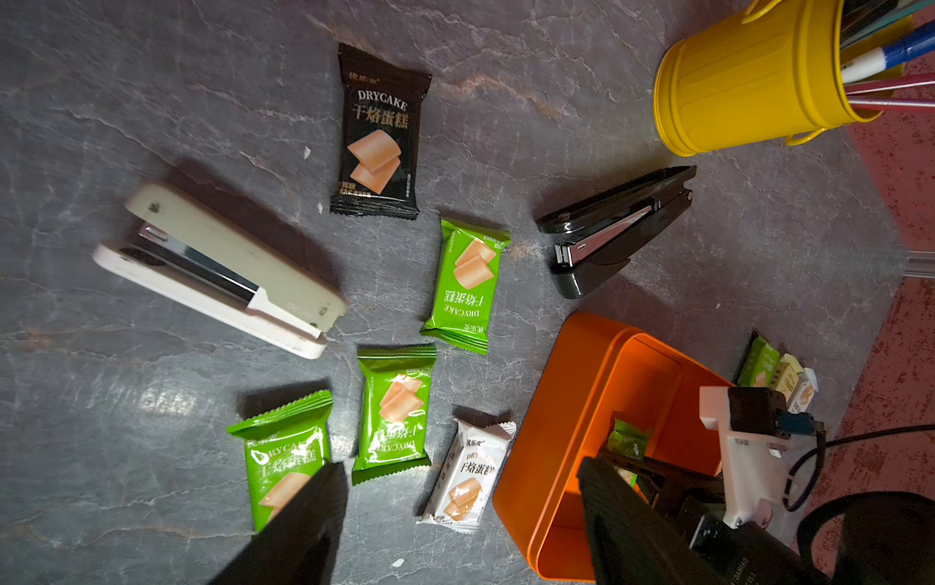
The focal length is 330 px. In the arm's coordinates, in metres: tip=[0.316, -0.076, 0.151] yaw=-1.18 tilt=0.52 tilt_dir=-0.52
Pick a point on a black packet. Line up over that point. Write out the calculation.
Black packet: at (384, 90)
Where the gripper would land: (378, 338)
Gap right in the image: about 0.006 m
Gap up in the image: about 0.141 m
Image right, in the arm's axes = (cos(yaw), sin(yaw)) = (cos(-1.18), sin(-1.18)) = (0.381, -0.925)
Image up, in the arm's axes = (-sin(yaw), cos(yaw)) = (0.925, 0.381)
Move = gap right * image right + gap up * image up = 0.006 * (0.381, -0.925) + 0.141 * (0.925, 0.381) = (0.133, 0.048) m
New position = tip + move = (0.316, -0.076) + (0.133, 0.048) = (0.449, -0.028) m
Distance to move = sqrt(0.133^2 + 0.048^2) = 0.141 m
Already lined up (within 0.02 m)? 0.141 >= 0.02, so no
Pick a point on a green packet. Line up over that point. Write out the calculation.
Green packet: at (397, 368)
Where the gripper would land: (378, 338)
Gap right in the image: about 0.008 m
Gap up in the image: about -0.016 m
Image right, in the arm's axes = (cos(yaw), sin(yaw)) = (cos(-1.18), sin(-1.18)) = (0.381, -0.925)
Image up, in the arm's axes = (-sin(yaw), cos(yaw)) = (0.925, 0.381)
Move = gap right * image right + gap up * image up = 0.008 * (0.381, -0.925) + (-0.016) * (0.925, 0.381) = (-0.012, -0.013) m
New position = tip + move = (0.316, -0.076) + (-0.012, -0.013) = (0.304, -0.089) m
Distance to move = sqrt((-0.012)^2 + (-0.013)^2) = 0.018 m
Already lined up (within 0.02 m)? 0.018 < 0.02, so yes
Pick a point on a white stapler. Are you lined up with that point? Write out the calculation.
White stapler: at (193, 259)
Where the gripper would land: (378, 338)
Gap right in the image: about -0.089 m
Gap up in the image: about 0.055 m
Image right, in the arm's axes = (cos(yaw), sin(yaw)) = (cos(-1.18), sin(-1.18)) = (0.381, -0.925)
Image up, in the arm's axes = (-sin(yaw), cos(yaw)) = (0.925, 0.381)
Move = gap right * image right + gap up * image up = -0.089 * (0.381, -0.925) + 0.055 * (0.925, 0.381) = (0.017, 0.103) m
New position = tip + move = (0.316, -0.076) + (0.017, 0.103) = (0.333, 0.027) m
Distance to move = sqrt(0.017^2 + 0.103^2) = 0.104 m
Lined up (within 0.02 m)? 0.104 >= 0.02, so no
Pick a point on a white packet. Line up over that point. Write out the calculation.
White packet: at (475, 458)
Where the gripper would land: (378, 338)
Gap right in the image: about 0.066 m
Gap up in the image: about -0.092 m
Image right, in the arm's axes = (cos(yaw), sin(yaw)) = (cos(-1.18), sin(-1.18)) = (0.381, -0.925)
Image up, in the arm's axes = (-sin(yaw), cos(yaw)) = (0.925, 0.381)
Move = gap right * image right + gap up * image up = 0.066 * (0.381, -0.925) + (-0.092) * (0.925, 0.381) = (-0.060, -0.096) m
New position = tip + move = (0.316, -0.076) + (-0.060, -0.096) = (0.256, -0.172) m
Distance to move = sqrt((-0.060)^2 + (-0.096)^2) = 0.113 m
Already lined up (within 0.02 m)? 0.113 >= 0.02, so no
